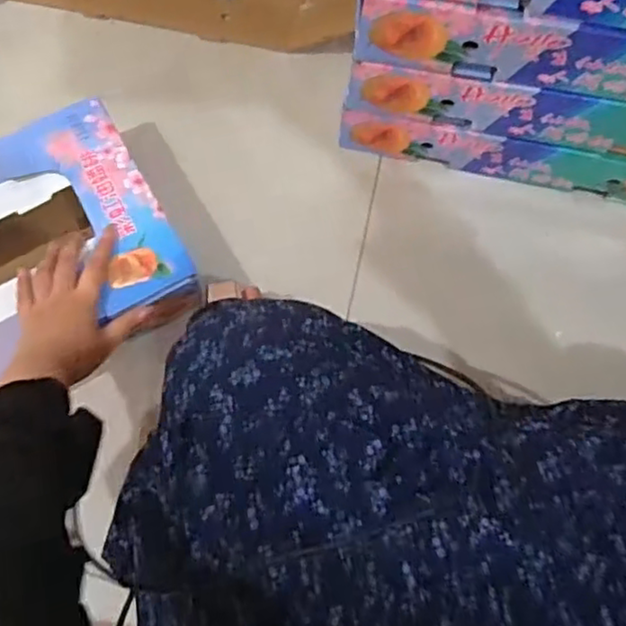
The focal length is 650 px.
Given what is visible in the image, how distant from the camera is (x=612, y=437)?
520 mm

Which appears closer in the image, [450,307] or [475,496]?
[475,496]

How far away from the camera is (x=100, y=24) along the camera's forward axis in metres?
0.822

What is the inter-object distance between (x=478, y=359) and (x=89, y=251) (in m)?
0.412

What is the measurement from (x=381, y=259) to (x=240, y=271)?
0.157 meters

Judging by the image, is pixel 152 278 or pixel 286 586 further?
pixel 152 278

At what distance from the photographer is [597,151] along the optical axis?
69.6 cm

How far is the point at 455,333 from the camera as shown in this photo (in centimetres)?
73.5

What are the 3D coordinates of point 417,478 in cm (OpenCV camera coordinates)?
(6.3, 9.9, 47.5)

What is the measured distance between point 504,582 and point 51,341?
36.3 centimetres

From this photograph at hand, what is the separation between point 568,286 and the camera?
77.6 centimetres

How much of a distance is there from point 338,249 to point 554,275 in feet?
0.765

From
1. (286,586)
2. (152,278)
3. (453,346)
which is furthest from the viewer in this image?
(453,346)

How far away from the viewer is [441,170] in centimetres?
77.2

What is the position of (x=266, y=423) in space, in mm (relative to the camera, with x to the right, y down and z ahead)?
(-35, 68, 465)

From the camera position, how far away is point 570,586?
473 millimetres

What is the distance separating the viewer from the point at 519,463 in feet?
1.610

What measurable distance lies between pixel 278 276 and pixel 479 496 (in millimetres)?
332

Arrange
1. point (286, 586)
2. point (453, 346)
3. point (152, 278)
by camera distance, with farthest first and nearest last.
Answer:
point (453, 346) → point (152, 278) → point (286, 586)

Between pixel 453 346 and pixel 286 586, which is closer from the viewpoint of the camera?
pixel 286 586

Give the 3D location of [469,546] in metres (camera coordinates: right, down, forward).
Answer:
(0.092, 0.136, 0.470)

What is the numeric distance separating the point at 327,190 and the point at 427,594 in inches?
17.11

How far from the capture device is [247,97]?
31.32 inches
